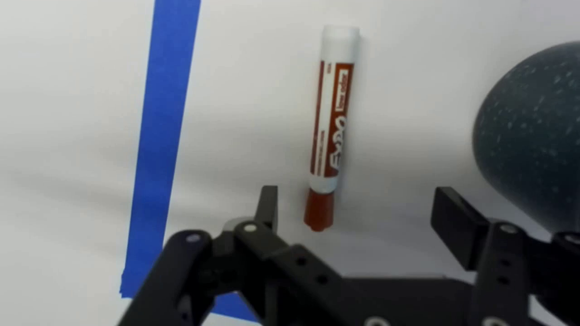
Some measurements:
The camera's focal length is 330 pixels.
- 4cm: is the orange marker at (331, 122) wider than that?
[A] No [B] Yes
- A
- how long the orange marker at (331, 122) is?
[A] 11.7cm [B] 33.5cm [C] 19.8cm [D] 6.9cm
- A
